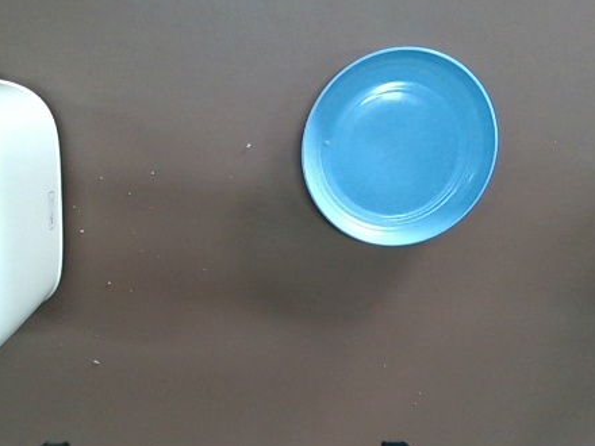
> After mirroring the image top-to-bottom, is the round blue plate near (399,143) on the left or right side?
right
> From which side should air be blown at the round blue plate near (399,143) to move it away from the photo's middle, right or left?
left
